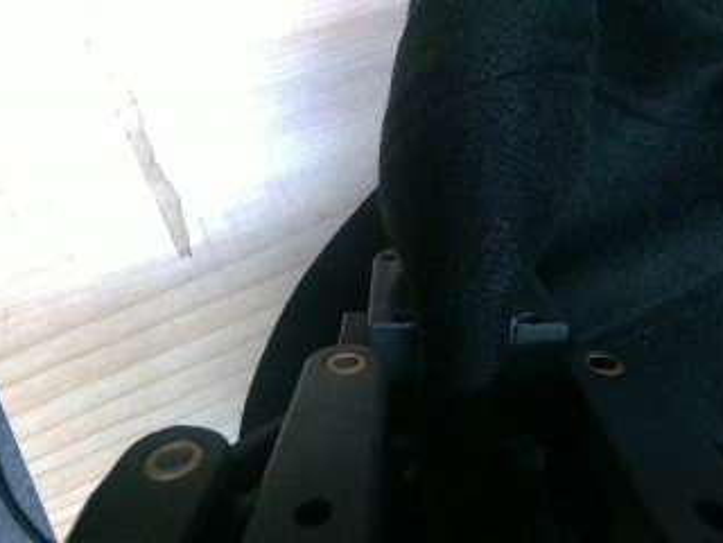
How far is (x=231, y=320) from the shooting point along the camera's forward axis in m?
0.198

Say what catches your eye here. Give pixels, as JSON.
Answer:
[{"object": "dark fabric", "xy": [620, 170]}]

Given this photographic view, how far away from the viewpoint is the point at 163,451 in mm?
63

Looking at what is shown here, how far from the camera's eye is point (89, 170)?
19.9 centimetres

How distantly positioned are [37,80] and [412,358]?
200mm

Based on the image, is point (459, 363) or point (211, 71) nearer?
point (459, 363)

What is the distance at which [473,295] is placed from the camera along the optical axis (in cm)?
7.9

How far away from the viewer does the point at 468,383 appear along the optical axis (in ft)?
0.262

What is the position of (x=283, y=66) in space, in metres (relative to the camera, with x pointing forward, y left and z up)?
(0.206, 0.032, 0.085)

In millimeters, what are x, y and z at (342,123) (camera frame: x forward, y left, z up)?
(206, 8, 62)

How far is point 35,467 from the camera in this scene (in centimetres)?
19.0

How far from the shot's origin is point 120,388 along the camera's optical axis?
0.635ft

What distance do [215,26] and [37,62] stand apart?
0.229 feet

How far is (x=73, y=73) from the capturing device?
202mm

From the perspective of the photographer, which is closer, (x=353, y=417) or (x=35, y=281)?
(x=353, y=417)

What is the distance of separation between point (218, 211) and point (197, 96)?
4.8 cm

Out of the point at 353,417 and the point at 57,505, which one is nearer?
the point at 353,417
